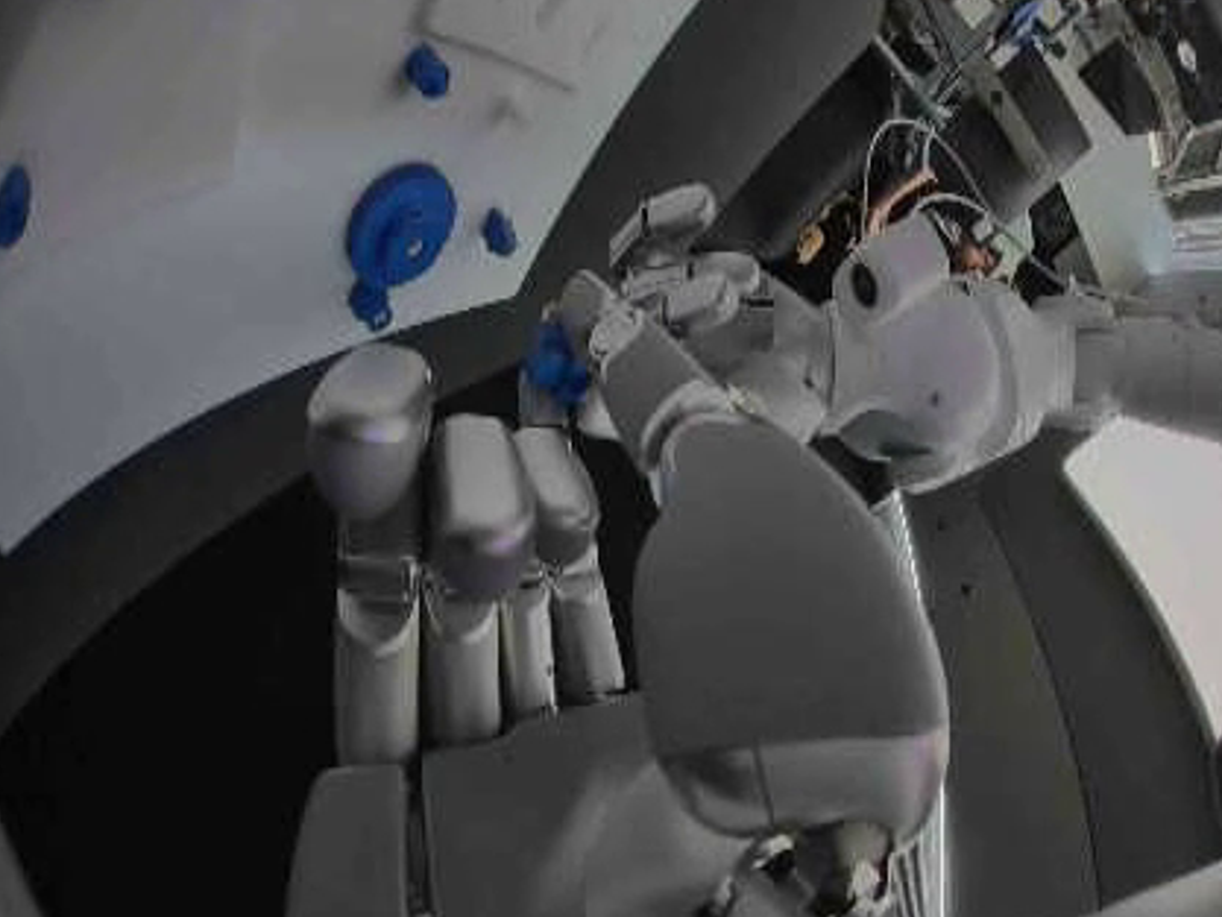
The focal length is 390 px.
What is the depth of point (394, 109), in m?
0.12
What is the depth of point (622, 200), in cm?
33.7
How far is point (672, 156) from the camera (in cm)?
32.9
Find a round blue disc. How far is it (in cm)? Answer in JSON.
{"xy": [400, 224], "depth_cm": 15.3}
